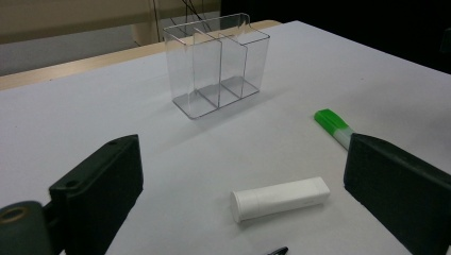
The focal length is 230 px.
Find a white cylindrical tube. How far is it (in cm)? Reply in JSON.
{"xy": [255, 203], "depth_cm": 19.5}
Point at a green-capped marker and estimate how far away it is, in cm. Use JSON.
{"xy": [328, 119], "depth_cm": 29.8}
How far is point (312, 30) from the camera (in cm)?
58.9
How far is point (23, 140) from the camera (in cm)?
26.4
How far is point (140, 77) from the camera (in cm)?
38.1
